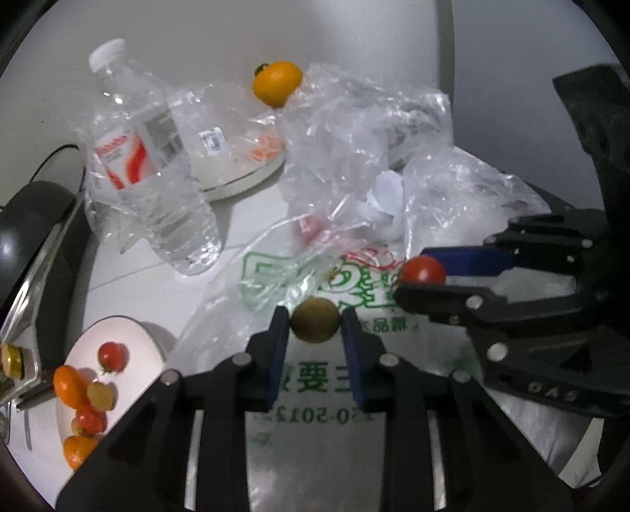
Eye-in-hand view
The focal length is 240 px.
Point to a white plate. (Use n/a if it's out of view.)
column 130, row 334

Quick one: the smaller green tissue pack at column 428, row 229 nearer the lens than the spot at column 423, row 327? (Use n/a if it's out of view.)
n/a

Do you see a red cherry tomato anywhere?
Yep.

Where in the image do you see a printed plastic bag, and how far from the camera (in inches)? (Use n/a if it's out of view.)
column 315, row 378, 5.7 inches

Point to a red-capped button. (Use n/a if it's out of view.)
n/a

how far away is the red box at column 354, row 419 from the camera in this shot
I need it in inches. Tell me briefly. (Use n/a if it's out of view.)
n/a

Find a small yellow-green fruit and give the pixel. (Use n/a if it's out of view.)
column 315, row 320

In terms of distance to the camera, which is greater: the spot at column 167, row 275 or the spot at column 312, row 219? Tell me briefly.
Probably the spot at column 167, row 275.

